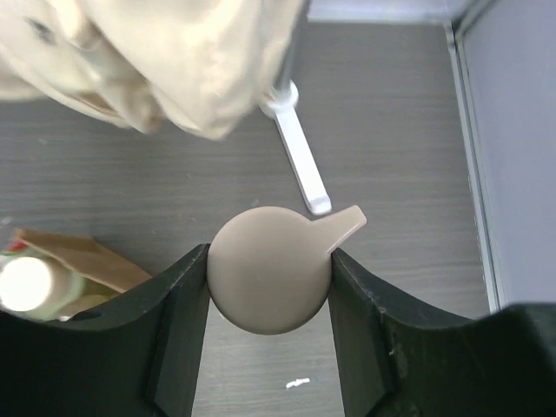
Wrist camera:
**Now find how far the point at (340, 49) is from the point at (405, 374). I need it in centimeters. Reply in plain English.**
I get 58 cm.

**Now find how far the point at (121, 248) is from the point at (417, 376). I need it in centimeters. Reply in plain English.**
I get 47 cm.

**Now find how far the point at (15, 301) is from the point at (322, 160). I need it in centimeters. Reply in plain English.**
I get 40 cm.

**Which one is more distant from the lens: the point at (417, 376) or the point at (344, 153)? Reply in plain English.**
The point at (344, 153).

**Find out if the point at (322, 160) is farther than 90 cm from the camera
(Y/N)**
N

